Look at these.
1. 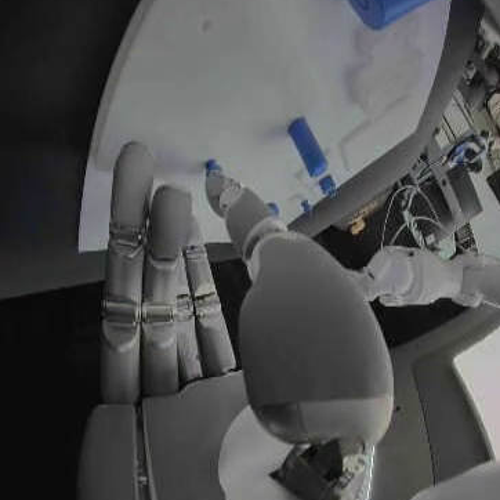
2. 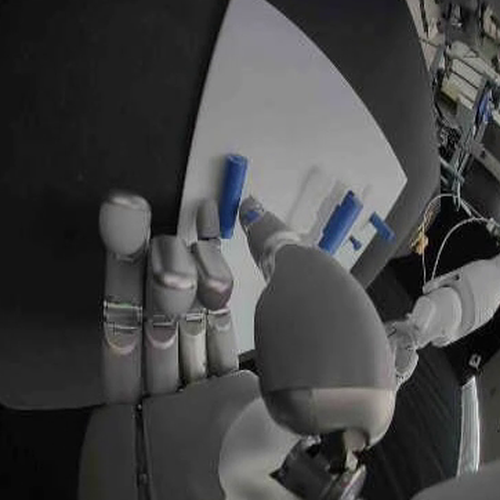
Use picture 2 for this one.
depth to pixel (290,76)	4 inches
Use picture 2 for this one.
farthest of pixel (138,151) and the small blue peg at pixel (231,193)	the small blue peg at pixel (231,193)
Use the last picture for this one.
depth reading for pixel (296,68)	4 inches
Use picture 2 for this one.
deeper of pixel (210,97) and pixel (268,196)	pixel (268,196)
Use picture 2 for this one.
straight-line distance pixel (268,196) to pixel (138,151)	4 inches
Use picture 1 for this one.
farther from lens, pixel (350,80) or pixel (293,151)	pixel (293,151)
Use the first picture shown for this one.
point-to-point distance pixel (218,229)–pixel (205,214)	2 inches
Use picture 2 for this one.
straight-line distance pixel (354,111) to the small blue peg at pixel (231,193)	5 inches
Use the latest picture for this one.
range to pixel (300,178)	6 inches
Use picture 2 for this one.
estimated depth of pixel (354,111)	6 inches
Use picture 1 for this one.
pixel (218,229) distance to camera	11 inches
